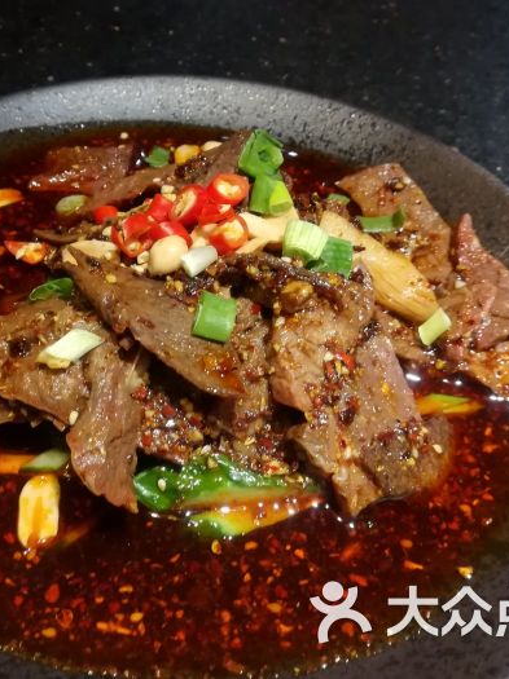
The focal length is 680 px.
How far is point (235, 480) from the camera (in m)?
0.18
